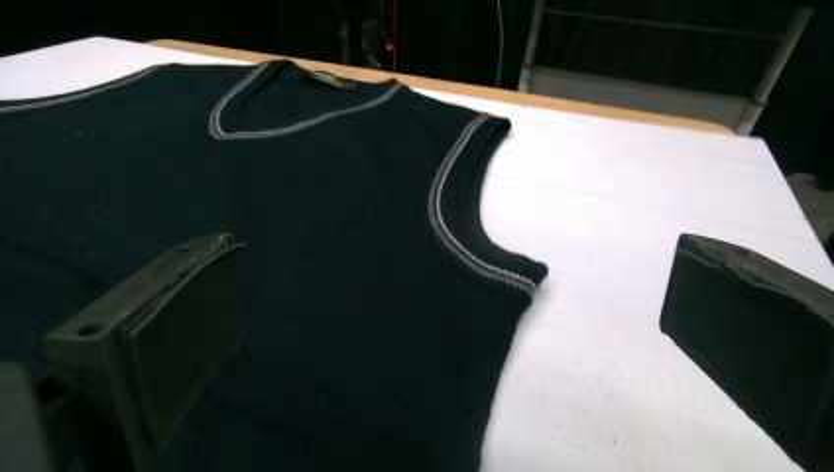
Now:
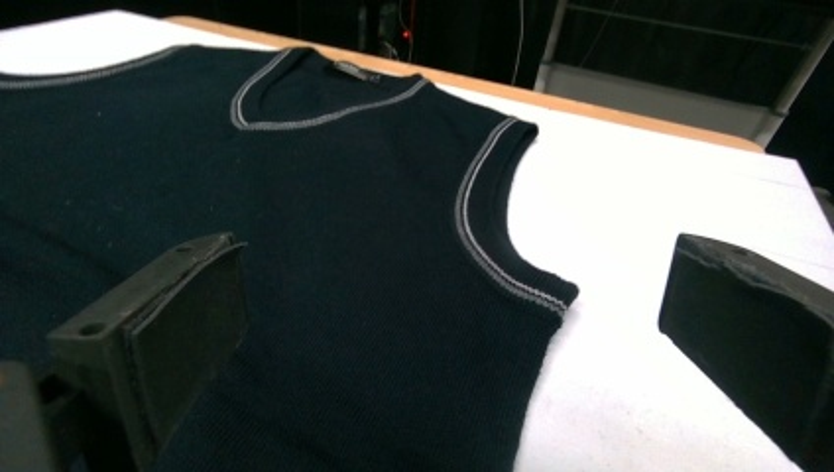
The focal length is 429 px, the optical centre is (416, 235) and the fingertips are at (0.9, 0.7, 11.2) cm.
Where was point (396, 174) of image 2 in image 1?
[371, 172]
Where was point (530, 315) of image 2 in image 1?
[499, 295]
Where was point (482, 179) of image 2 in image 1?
[455, 173]
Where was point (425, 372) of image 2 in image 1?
[397, 353]
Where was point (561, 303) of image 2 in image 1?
[530, 282]
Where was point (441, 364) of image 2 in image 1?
[413, 345]
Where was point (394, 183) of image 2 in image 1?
[369, 181]
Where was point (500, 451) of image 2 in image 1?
[469, 421]
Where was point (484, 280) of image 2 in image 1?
[455, 265]
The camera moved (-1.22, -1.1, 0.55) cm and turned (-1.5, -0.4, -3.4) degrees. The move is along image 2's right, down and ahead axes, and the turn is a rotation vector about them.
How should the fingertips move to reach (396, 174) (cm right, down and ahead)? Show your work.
Match in image 1: (371, 172)
Lens distortion: small
Corrected for the turn = (371, 172) rotated by (1.5, 0.4, 3.4) degrees = (378, 158)
Disparity in x = 378 - 396 = -18 px
Pixels from centre = 378 - 416 = -38 px
Depth = (focal length * move right - pixels from centre * move ahead) / disparity = (429 * (-1.22) - (-38) * 0.55) / (-18) = (-523.38 - (-20.9)) / (-18) = -502.48 / (-18) = 27.9 cm
Right of the camera = (x - centre x) * depth / focal length = (396 - 416) * 27.9 / 429 = -1.3 cm
Down from the camera = (y - centre y) * depth / focal length = (174 - 235) * 27.9 / 429 = -4.0 cm
From the fingertips = (right, down, depth) - fingertips = (-1.3, -4.0, 27.9) - (0.9, 0.7, 11.2) = (-2.2, -4.7, 16.7) cm
If I closed now, would that point be between the fingertips? no
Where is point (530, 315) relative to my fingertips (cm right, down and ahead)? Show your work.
Match in image 1: (499, 295)
Lens distortion: small
Corrected for the turn = (499, 295) rotated by (1.5, 0.4, 3.4) degrees = (498, 289)
Disparity in x = 498 - 530 = -32 px
Pixels from centre = 498 - 416 = 82 px
Depth = (focal length * move right - pixels from centre * move ahead) / disparity = (429 * (-1.22) - 82 * 0.55) / (-32) = (-523.38 - 45.1) / (-32) = -568.48 / (-32) = 17.8 cm
Right of the camera = (x - centre x) * depth / focal length = (530 - 416) * 17.8 / 429 = 4.7 cm
Down from the camera = (y - centre y) * depth / focal length = (315 - 235) * 17.8 / 429 = 3.3 cm
From the fingertips = (right, down, depth) - fingertips = (4.7, 3.3, 17.8) - (0.9, 0.7, 11.2) = (3.8, 2.6, 6.6) cm
If I closed now, would that point be between the fingertips? no
